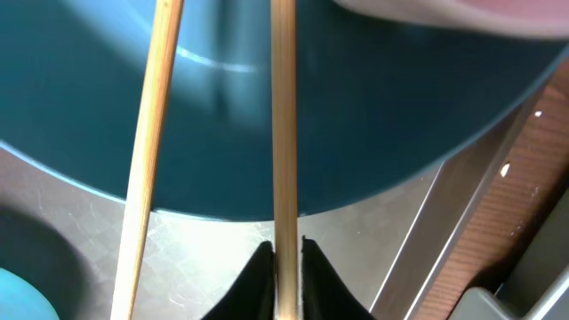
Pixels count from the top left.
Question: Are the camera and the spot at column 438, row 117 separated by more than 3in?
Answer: Yes

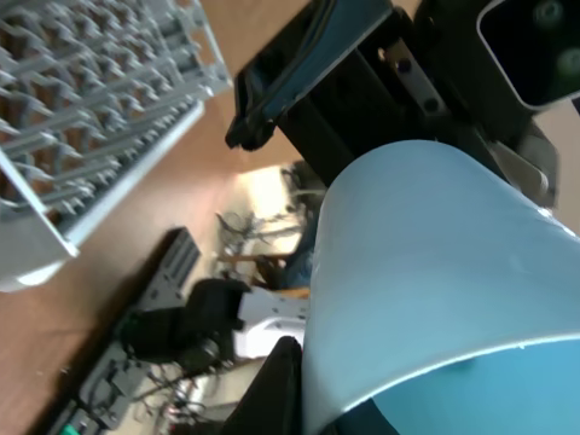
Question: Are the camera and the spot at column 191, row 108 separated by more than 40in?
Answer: No

